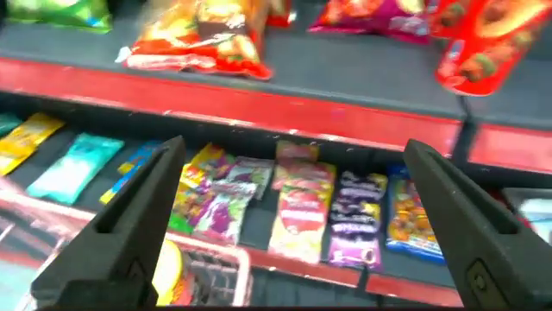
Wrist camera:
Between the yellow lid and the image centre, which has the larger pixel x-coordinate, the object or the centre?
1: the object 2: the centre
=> 2
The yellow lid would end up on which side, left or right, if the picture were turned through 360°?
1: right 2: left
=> 2
